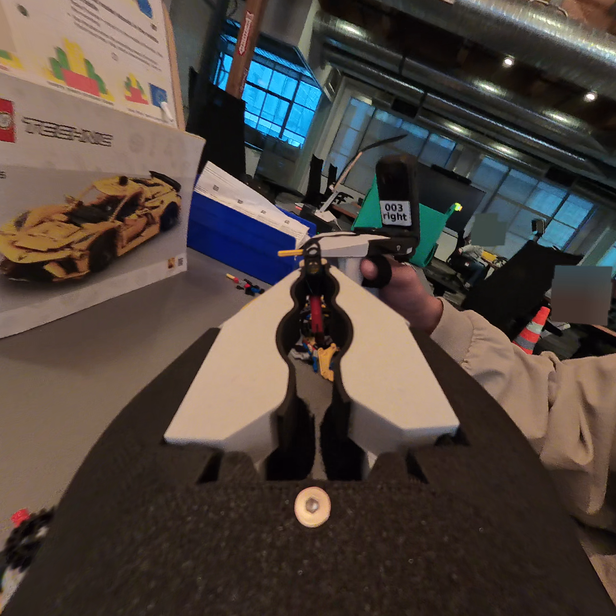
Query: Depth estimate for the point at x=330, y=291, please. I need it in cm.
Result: 12.5 cm.
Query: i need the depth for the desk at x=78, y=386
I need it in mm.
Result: 245 mm.
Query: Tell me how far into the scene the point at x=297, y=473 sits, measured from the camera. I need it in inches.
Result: 9.7 in.
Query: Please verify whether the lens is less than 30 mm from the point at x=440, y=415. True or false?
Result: False.
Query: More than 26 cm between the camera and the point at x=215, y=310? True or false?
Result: True.
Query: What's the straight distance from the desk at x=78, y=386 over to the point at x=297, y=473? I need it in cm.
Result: 18.6 cm.
